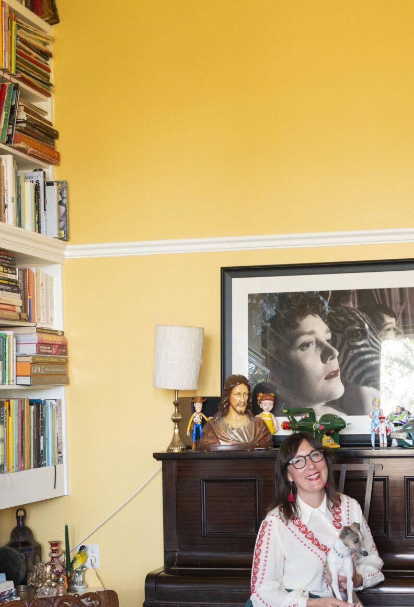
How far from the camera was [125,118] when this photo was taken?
4.96m

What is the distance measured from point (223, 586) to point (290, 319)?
4.38 ft

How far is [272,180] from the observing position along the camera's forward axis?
4682 mm

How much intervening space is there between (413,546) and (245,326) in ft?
4.35

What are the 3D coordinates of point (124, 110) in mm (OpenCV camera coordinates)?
(-401, -955, 4962)

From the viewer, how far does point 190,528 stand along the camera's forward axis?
416cm

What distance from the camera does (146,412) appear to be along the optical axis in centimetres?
473

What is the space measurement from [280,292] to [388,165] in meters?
0.78

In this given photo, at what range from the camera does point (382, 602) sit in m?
3.58

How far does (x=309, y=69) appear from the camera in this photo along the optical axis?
4.68 metres

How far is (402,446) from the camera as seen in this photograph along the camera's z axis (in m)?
4.06

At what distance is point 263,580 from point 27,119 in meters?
2.49

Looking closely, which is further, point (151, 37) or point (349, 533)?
point (151, 37)

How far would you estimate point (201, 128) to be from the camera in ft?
15.8

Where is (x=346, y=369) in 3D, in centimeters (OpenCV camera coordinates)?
(65, 30, 438)

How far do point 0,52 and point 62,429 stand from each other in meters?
1.79

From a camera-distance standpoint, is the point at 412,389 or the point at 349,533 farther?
the point at 412,389

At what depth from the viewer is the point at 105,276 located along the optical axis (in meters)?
4.90

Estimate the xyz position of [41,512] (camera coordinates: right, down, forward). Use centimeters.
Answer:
(-83, 105, 479)

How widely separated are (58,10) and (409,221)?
6.93 feet
